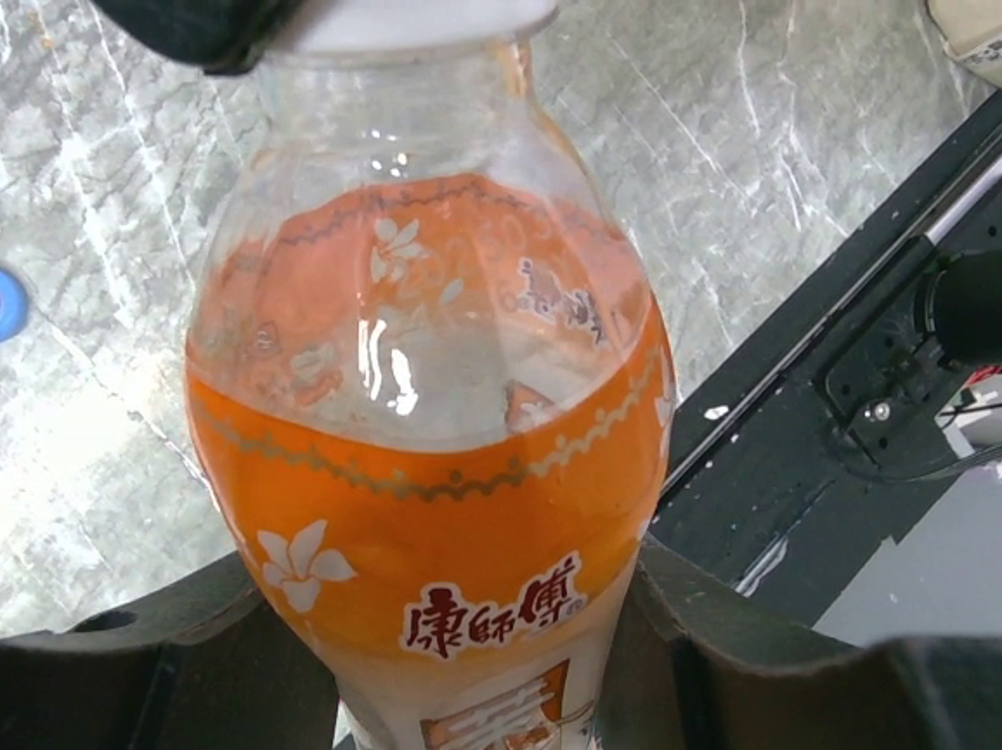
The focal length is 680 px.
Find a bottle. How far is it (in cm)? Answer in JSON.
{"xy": [429, 380], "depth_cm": 6.3}
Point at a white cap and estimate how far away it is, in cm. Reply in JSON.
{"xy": [328, 26], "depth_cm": 5.8}
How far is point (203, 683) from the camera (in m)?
0.07
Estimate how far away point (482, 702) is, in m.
0.09
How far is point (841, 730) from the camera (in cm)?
3.9
